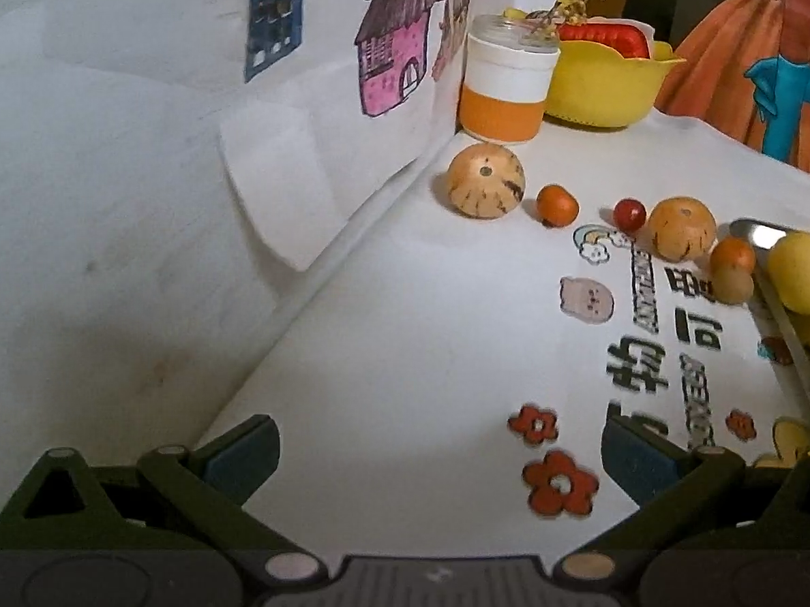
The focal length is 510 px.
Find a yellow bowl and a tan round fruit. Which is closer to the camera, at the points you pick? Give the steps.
Yellow bowl: pixel (600, 87), depth ≈ 44.7 cm
Tan round fruit: pixel (487, 180), depth ≈ 30.6 cm
Comparison: 30.6 < 44.7
Closer: tan round fruit
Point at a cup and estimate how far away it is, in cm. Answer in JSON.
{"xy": [509, 56], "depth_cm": 38.1}
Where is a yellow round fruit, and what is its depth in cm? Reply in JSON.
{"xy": [804, 269], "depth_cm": 26.3}
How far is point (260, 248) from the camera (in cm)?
19.4
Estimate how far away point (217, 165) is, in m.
0.154
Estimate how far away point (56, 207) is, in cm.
9.6
